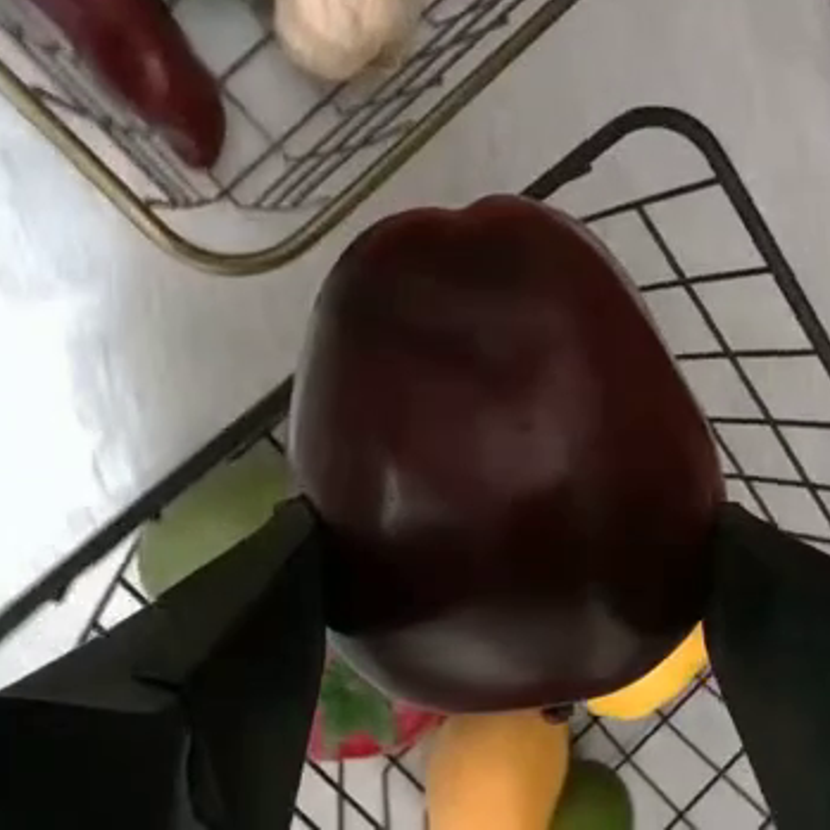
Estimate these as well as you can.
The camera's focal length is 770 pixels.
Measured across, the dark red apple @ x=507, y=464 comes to 5.1 centimetres.
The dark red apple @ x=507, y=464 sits 8.9 centimetres from the camera.
